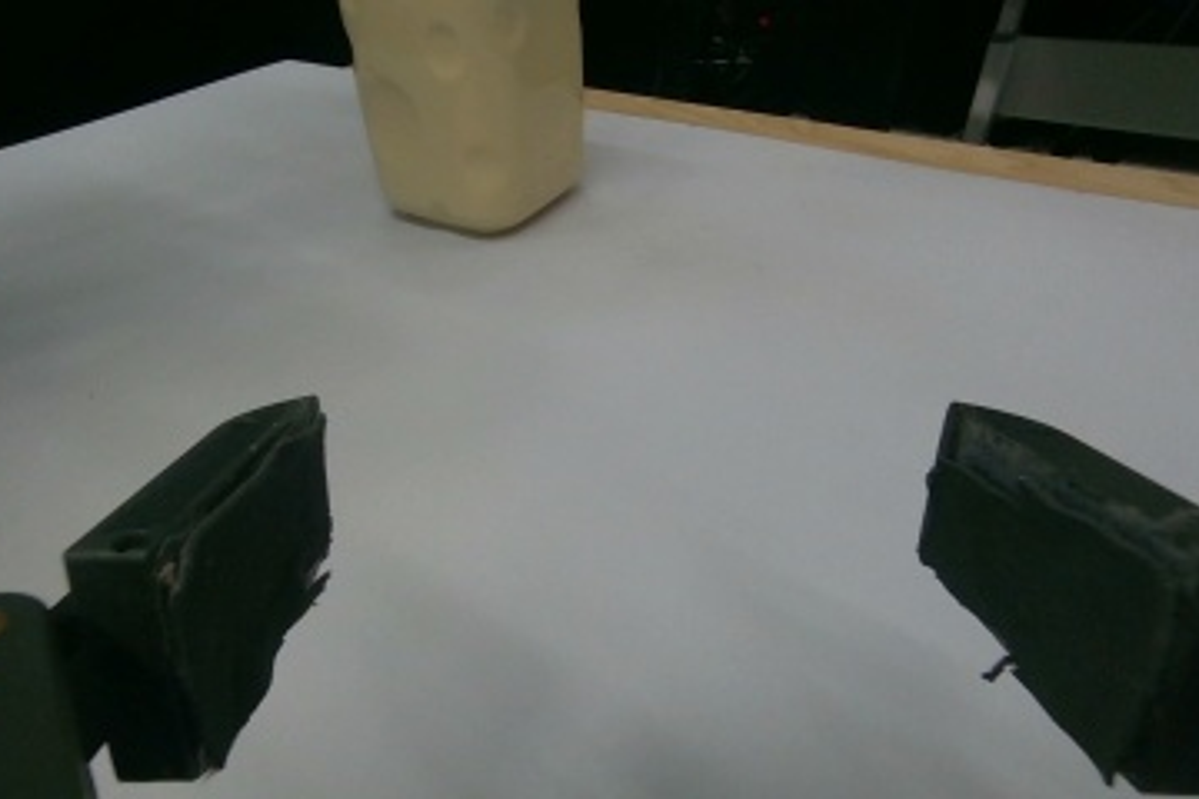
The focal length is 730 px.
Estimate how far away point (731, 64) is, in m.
1.718
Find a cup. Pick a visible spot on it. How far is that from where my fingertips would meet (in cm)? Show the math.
Where the fingertips would meet: pixel (609, 440), depth ≈ 11.2 cm
Cup: pixel (471, 108), depth ≈ 29.1 cm
Forward = object depth - fingertip depth = 29.1 - 11.2 = 17.9 cm
Right of the fingertips ≈ -4.1 cm
Down from the fingertips ≈ -12.3 cm
Distance = sqrt(forward^2 + right^2 + down^2) = sqrt(17.9^2 + (-4.1)^2 + (-12.3)^2) = 22.1 cm
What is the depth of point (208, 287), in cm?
31.5
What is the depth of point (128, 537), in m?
0.061
